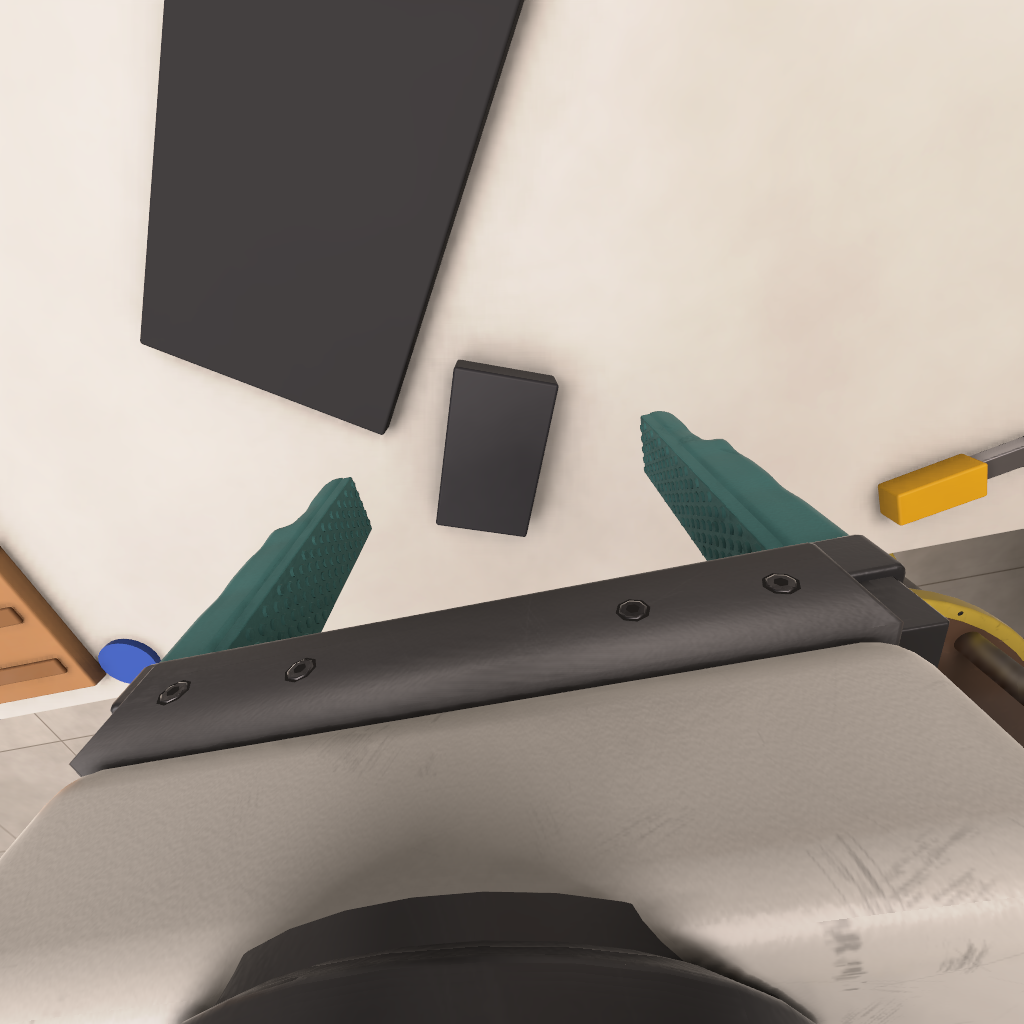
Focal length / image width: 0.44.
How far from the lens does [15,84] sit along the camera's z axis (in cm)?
24.3

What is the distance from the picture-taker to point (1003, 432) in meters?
0.341

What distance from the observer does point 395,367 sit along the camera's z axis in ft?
0.964

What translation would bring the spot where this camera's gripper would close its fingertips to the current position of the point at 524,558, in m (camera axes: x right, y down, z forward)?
(0.015, 0.052, 0.196)

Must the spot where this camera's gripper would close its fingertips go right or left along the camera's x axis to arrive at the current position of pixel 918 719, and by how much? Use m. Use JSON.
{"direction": "right", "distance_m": 0.044}

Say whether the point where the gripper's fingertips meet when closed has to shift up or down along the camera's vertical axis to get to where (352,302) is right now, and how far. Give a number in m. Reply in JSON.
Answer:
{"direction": "up", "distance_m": 0.107}

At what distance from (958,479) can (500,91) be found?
384mm

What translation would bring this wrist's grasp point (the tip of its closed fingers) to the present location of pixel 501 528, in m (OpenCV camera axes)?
(-0.002, 0.026, 0.151)

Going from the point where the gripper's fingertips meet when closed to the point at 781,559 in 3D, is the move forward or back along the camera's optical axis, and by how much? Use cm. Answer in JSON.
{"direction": "back", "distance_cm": 11.4}

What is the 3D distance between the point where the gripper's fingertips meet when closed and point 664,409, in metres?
0.189

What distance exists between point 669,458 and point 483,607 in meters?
0.092

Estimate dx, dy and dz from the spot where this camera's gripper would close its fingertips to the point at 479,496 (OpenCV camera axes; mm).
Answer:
(-17, 4, 139)

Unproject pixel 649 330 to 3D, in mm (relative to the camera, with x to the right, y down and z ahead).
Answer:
(88, -116, 304)

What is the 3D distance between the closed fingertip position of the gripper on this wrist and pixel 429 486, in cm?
17.5

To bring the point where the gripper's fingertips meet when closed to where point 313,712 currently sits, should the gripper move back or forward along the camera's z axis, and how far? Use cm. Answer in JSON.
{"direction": "back", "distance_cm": 12.1}

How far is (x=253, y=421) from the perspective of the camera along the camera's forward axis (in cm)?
32.5

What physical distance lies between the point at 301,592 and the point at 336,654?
67 millimetres

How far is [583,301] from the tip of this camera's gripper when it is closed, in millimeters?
168

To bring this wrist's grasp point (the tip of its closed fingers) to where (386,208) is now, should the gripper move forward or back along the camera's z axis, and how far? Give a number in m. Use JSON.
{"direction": "forward", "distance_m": 0.071}

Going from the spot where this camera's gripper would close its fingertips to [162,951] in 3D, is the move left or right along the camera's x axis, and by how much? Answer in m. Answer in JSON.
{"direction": "left", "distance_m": 0.026}
